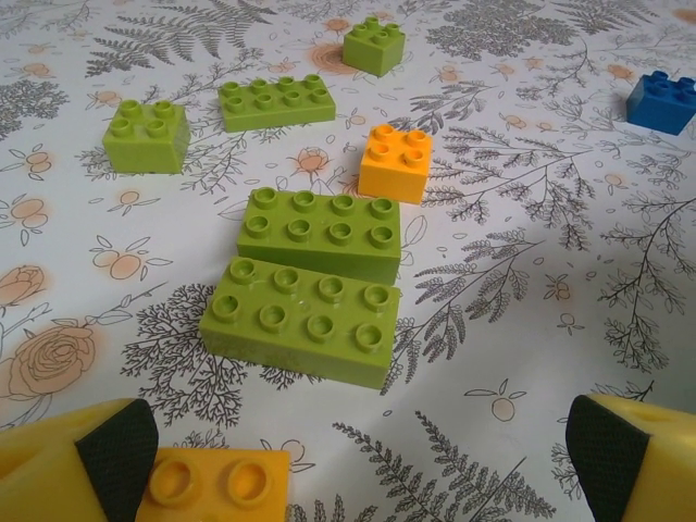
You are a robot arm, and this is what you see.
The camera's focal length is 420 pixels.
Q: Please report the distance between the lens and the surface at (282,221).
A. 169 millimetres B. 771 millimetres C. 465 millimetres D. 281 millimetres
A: A. 169 millimetres
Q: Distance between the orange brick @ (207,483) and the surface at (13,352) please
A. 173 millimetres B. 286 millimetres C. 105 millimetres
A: C. 105 millimetres
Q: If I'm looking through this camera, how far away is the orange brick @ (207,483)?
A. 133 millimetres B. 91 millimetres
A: B. 91 millimetres
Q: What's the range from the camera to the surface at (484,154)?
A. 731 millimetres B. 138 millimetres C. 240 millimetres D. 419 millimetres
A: C. 240 millimetres
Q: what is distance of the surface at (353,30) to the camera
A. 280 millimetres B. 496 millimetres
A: A. 280 millimetres
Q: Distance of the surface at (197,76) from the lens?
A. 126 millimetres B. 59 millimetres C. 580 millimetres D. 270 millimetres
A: D. 270 millimetres
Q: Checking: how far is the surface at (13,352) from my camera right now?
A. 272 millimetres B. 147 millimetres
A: B. 147 millimetres
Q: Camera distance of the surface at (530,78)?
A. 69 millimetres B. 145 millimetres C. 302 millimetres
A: C. 302 millimetres
